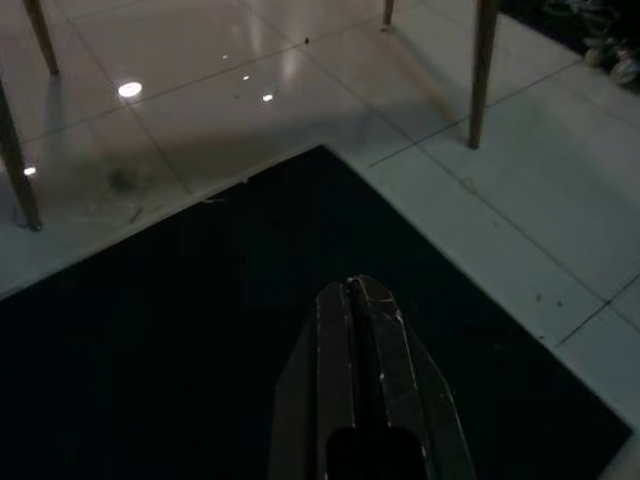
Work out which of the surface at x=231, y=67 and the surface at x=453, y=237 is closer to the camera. the surface at x=453, y=237
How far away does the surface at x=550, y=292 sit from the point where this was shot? approx. 34.2 in
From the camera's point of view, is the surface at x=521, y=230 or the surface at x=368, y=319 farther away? the surface at x=521, y=230
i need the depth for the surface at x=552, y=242 approx. 36.8 in
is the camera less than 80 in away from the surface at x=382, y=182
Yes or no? yes
